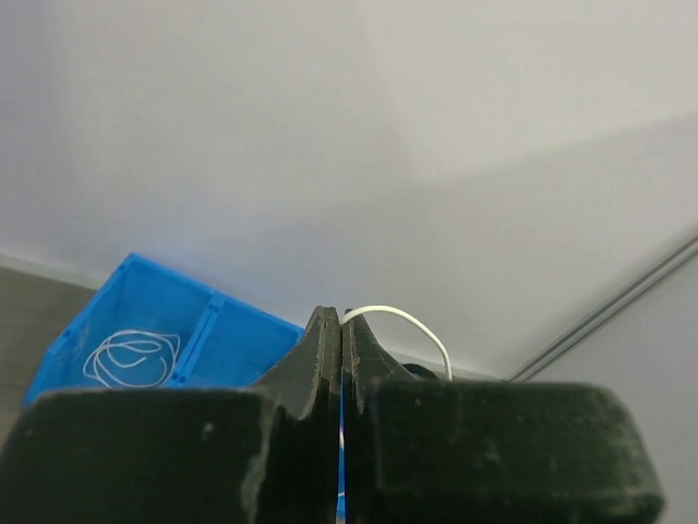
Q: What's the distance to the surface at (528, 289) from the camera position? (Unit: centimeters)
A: Roughly 88.6 centimeters.
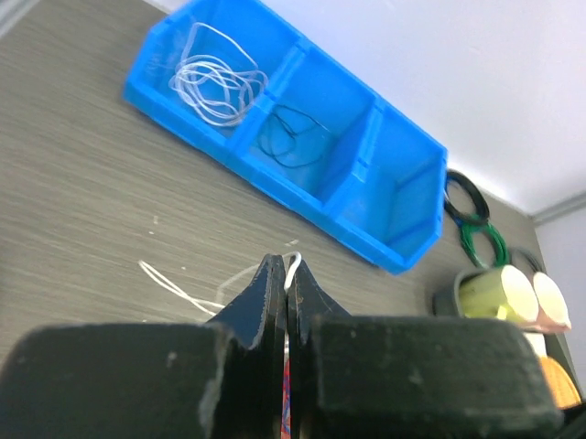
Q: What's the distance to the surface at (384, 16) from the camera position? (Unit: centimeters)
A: Roughly 59.1 centimeters.
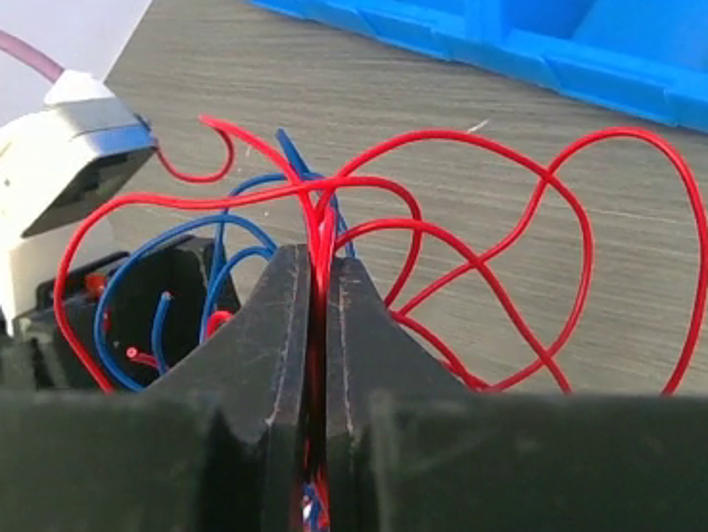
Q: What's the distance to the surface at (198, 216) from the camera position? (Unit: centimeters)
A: Roughly 56.7 centimeters.
